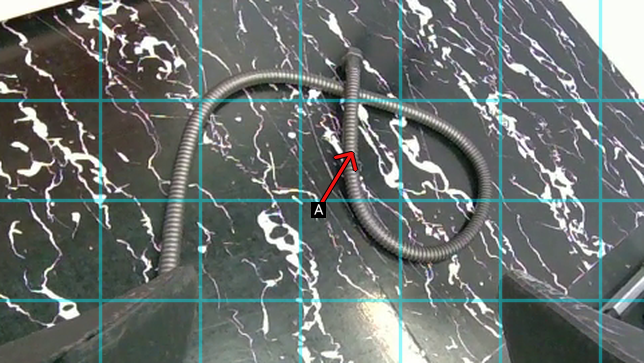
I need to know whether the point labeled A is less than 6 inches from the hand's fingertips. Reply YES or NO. NO.
